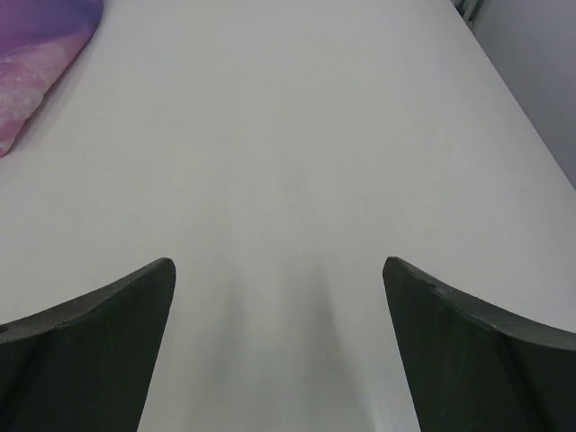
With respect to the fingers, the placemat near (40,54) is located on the left.
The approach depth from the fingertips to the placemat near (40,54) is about 24.4cm.
